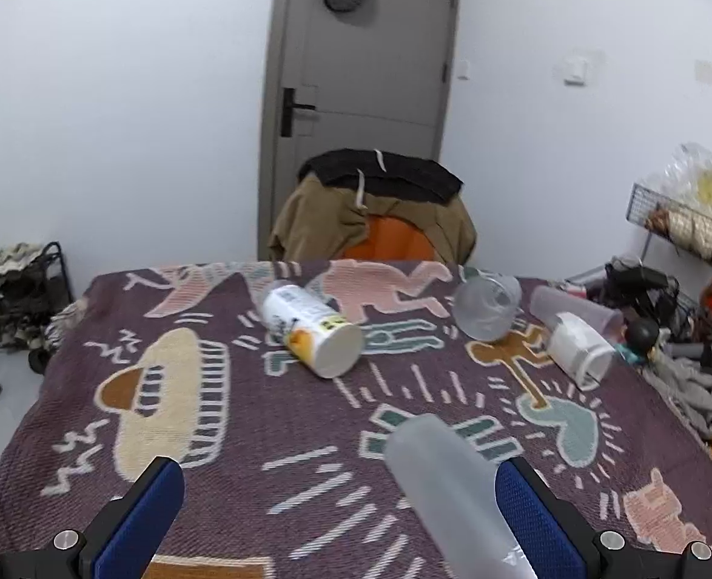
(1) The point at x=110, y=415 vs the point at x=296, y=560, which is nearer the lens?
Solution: point at x=296, y=560
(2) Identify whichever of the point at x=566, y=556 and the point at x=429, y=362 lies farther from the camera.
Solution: point at x=429, y=362
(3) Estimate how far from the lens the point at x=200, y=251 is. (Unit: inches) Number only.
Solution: 66.8
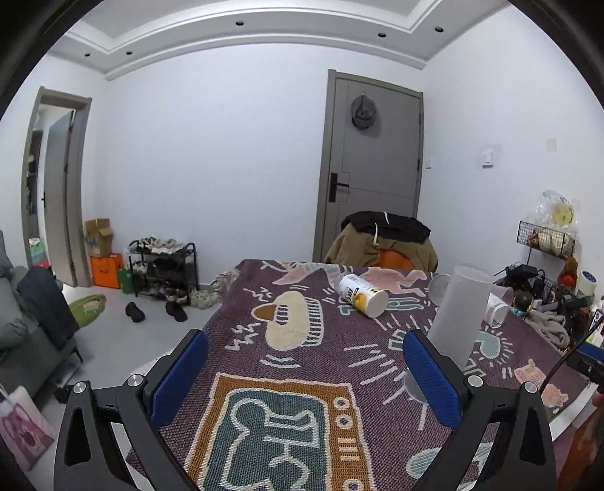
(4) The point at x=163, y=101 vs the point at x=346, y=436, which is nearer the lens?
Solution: point at x=346, y=436
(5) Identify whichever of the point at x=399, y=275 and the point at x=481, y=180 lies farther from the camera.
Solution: point at x=481, y=180
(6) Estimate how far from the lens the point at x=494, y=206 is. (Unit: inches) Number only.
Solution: 36.6
